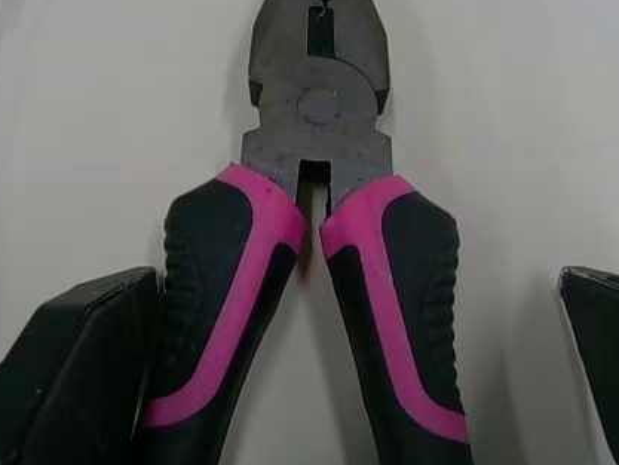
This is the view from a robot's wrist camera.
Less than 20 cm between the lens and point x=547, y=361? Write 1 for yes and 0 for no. 1
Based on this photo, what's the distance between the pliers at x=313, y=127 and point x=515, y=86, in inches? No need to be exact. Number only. 2
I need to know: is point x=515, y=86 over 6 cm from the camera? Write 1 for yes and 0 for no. 1
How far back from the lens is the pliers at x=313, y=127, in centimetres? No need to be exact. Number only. 10
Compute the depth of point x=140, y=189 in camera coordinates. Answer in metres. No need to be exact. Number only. 0.11
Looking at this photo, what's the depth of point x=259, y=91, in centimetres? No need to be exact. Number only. 11
